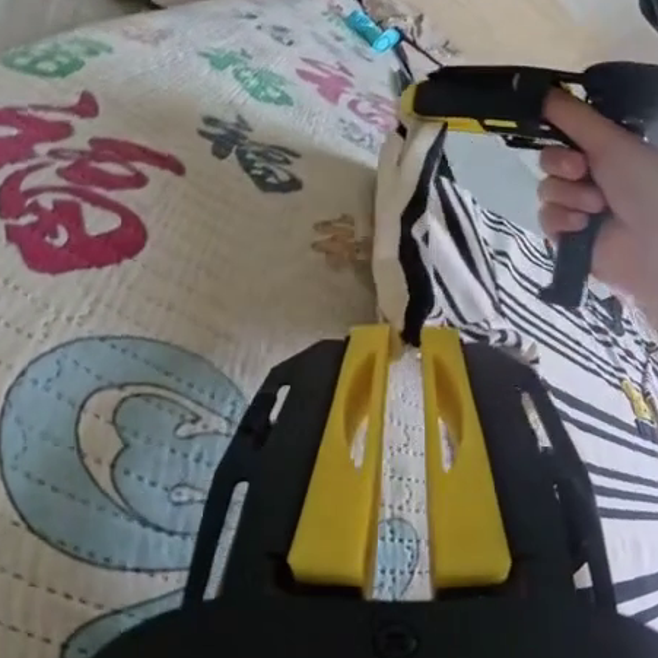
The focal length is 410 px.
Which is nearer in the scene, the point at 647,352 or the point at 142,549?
the point at 142,549

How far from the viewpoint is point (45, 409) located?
161 millimetres

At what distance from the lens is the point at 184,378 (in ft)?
0.70

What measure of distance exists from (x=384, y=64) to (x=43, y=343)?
4.059 ft

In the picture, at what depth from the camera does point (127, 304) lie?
0.22 metres

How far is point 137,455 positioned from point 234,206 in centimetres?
20.6

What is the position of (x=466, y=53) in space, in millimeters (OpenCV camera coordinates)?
(814, -1786, 2183)

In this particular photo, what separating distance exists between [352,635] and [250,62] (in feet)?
2.15

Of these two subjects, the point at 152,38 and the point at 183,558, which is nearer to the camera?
the point at 183,558

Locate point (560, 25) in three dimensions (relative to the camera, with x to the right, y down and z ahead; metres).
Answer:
(1.461, -2.065, 1.993)

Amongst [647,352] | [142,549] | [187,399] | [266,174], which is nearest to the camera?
[142,549]

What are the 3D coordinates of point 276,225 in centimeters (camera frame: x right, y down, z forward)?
(-4.4, -8.3, 32.8)

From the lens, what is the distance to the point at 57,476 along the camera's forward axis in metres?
0.15

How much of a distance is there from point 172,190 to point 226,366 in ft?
0.48

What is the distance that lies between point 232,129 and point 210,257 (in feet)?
0.63

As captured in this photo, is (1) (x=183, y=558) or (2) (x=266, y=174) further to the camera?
(2) (x=266, y=174)

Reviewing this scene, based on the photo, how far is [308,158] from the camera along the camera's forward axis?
0.43 metres

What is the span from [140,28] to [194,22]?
0.14 metres

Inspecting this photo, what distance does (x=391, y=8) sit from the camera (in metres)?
1.67

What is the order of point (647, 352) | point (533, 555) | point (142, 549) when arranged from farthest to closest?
point (647, 352) > point (142, 549) > point (533, 555)

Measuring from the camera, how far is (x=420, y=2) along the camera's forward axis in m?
2.00

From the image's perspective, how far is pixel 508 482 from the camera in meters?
0.07

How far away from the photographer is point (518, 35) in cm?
207.9
